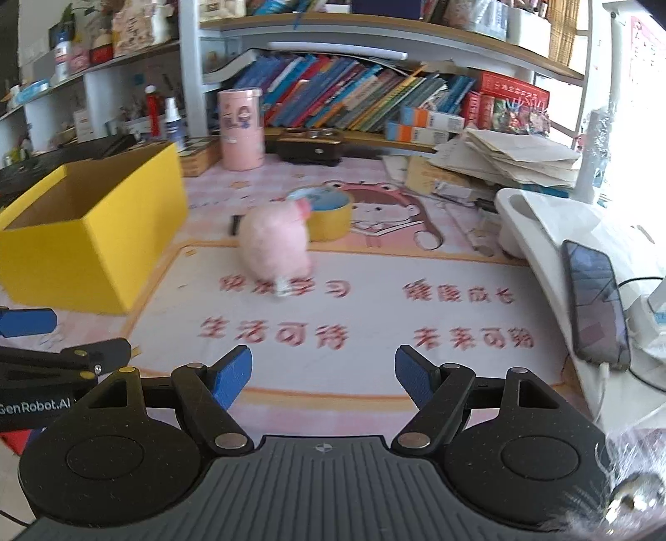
Camera-wise, the spot at (364,429) or the white stand @ (541,233), which is closer? Reply in plain English.
Answer:
Should be the spot at (364,429).
Next, the distance between the white stand @ (541,233) and the yellow tape roll @ (331,217). Give it in inches. Reply in plain English.
Answer:
Looks like 10.3 in.
What's the distance to the yellow tape roll @ (331,217) from the camera position? Give it in inches. Reply in plain English.
Answer:
Depth: 14.3 in.
Between the spot at (173,319) and the spot at (190,345), how far is it? Give it in inches. Reply in plain English.
Answer:
I'd say 1.6 in.
Work out whether the spot at (155,232) or the spot at (173,319) is the more distant one. Reply in plain English.
Answer:
It would be the spot at (155,232).
Is the spot at (409,282) nearer than 7 in to the camera or not? Write 1 for yes and 0 for no.
Answer:
0
I'd like the distance from the camera to the spot at (400,130). Give it in inches. Reply in plain English.
Answer:
I'd say 24.4 in.
